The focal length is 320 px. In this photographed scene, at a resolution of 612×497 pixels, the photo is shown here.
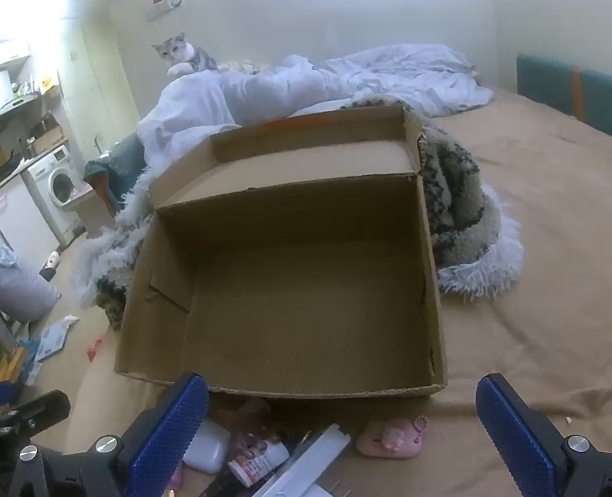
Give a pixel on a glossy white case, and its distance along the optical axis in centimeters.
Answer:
(208,450), 24.0 centimeters

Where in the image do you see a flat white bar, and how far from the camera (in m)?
[289, 484], 0.188 m

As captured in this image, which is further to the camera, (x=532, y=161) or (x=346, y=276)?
(x=532, y=161)

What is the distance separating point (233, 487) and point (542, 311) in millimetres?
360

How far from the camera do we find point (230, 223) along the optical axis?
0.351 metres

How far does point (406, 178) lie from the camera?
0.272 meters

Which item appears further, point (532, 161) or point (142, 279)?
point (532, 161)

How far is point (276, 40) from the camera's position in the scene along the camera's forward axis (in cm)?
146.2

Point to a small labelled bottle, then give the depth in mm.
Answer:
[258,463], 210 mm

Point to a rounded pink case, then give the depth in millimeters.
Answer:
(391, 437), 218 millimeters

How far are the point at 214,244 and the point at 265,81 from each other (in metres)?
0.742

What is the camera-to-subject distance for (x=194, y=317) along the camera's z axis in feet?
1.225

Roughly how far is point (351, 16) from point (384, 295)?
1.672m

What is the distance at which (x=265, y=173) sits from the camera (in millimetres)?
349

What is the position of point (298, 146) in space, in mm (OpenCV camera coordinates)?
(-12, -147, 446)

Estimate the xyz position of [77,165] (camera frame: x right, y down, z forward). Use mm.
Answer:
(-2218, -856, 2466)

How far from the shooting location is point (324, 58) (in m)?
1.515

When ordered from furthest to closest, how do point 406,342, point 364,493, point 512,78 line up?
1. point 512,78
2. point 406,342
3. point 364,493

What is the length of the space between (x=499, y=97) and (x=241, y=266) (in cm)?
137.5

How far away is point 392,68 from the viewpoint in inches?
54.20

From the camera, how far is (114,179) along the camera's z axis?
0.581m
